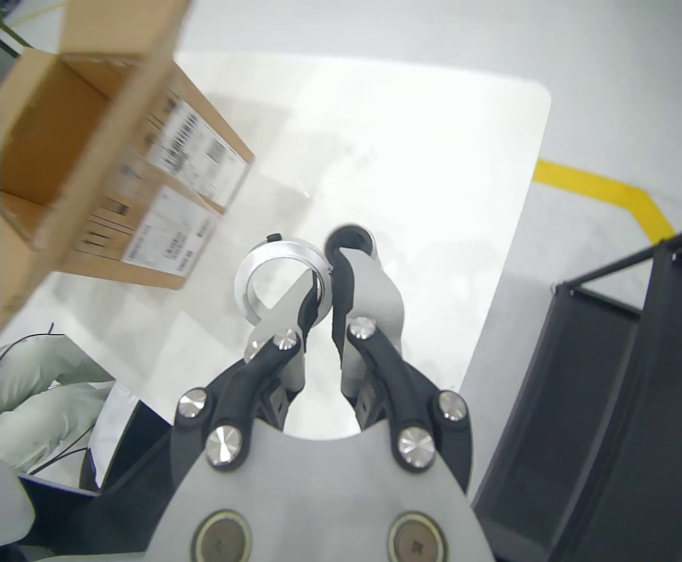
- the white shipping label @ (188, 151) breadth: 73 millimeters
- sensor-to-cardboard box @ (121, 170) distance: 236 millimeters
